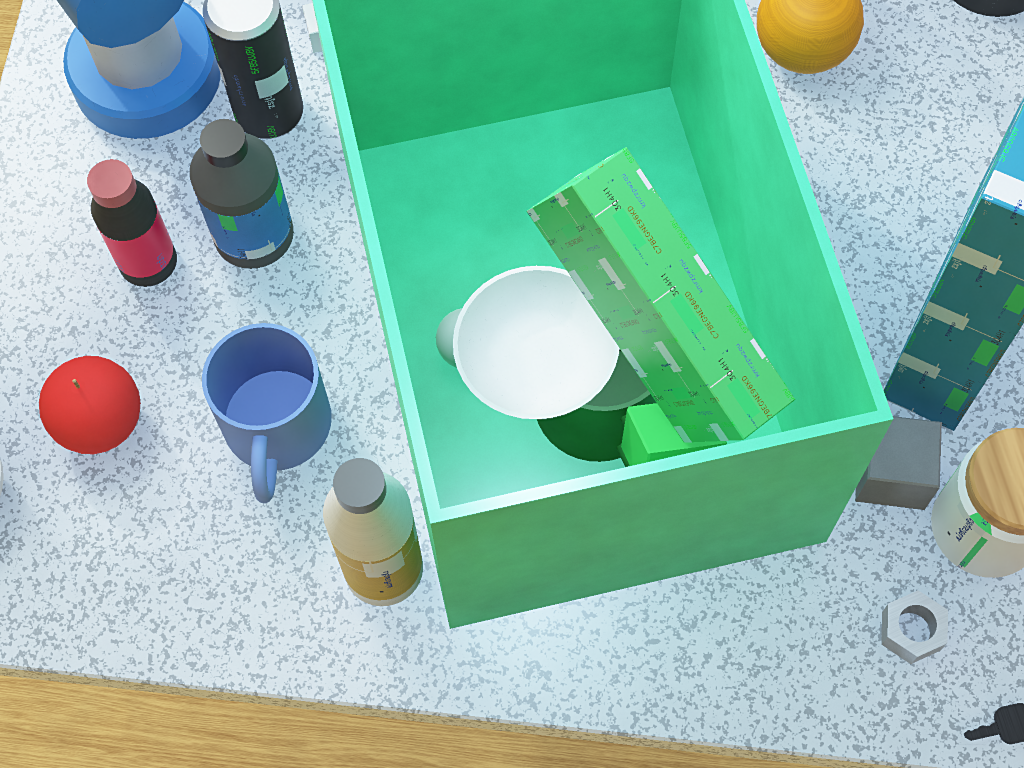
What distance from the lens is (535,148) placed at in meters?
1.21

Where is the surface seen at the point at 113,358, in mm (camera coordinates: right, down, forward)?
(-284, -18, 1148)

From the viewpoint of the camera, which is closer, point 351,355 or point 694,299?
point 694,299

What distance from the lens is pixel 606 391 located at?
1126 mm

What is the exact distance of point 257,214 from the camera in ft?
3.64

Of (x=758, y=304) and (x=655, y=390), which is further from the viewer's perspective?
(x=758, y=304)

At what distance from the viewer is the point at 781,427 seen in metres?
1.11

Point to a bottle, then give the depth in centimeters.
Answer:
[130,224], 109.3 centimeters

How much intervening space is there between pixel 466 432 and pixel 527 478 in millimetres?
54

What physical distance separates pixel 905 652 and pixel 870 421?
0.744 ft

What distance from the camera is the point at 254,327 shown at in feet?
3.52

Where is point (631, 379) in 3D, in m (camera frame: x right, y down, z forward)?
(0.084, -0.003, 1.129)

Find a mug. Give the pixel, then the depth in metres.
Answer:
(266, 393), 1.131 metres

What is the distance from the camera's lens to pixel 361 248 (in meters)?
1.18

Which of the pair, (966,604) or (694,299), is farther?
(966,604)

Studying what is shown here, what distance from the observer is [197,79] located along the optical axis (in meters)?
1.20

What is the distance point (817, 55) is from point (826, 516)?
36.3 cm

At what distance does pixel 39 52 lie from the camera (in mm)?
1252

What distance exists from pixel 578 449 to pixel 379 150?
0.29 meters
